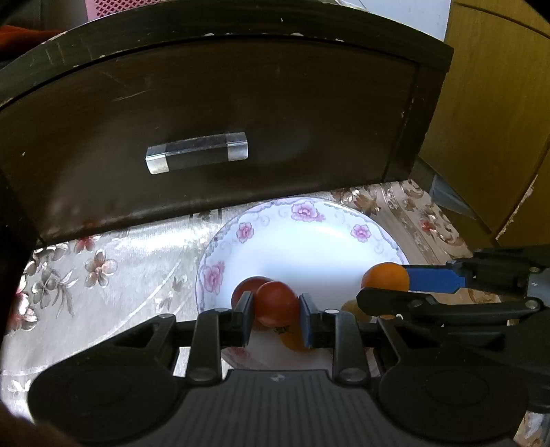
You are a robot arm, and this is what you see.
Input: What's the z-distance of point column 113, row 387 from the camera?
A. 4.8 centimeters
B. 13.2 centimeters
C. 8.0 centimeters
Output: A.
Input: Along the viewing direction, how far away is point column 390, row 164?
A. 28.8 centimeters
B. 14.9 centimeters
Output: A.
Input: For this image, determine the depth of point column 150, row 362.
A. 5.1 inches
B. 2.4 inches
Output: B.
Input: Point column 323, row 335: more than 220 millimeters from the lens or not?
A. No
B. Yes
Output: A.
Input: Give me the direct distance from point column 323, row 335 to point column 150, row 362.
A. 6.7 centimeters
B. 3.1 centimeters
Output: A.
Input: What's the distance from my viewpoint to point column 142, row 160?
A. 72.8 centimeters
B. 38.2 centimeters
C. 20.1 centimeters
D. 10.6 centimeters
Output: C.
